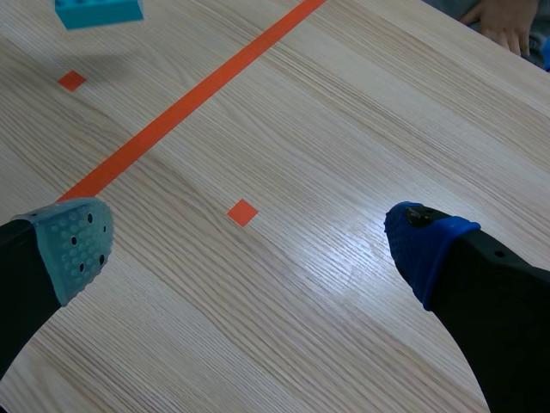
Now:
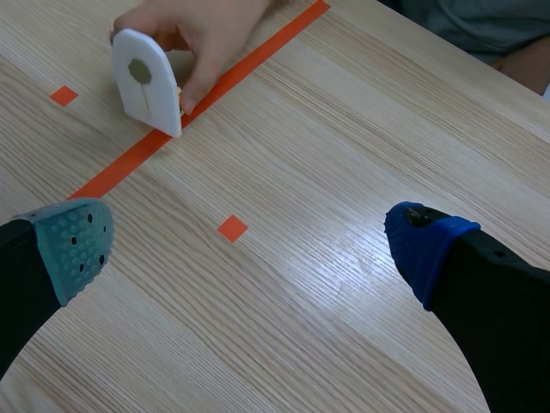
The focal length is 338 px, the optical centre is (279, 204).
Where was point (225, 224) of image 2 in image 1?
[235, 209]
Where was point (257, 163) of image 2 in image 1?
[266, 148]
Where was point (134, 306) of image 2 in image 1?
[145, 290]
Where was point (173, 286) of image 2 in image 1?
[183, 270]
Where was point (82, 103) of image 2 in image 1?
[90, 88]
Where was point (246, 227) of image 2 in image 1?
[256, 211]
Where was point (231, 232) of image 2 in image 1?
[241, 216]
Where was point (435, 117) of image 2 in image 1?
[447, 100]
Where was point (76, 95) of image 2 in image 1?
[84, 79]
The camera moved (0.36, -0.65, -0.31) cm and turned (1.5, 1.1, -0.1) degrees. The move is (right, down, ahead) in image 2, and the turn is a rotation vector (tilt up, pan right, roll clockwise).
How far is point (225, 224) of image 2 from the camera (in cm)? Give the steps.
In image 1: (235, 209)
Lens distortion: small
Without the rotation = (235, 209) rotated by (-1.5, -1.1, 0.1) degrees = (228, 218)
Parallax in y = 218 - 224 = -6 px, too small to triangulate
Depth by eye: about 30.0 cm
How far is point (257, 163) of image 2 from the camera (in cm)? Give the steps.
In image 1: (266, 148)
Lens distortion: small
Without the rotation = (266, 148) rotated by (-1.5, -1.1, 0.1) degrees = (260, 157)
Parallax in y = 157 - 163 = -6 px, too small to triangulate
Depth by eye: about 33.1 cm
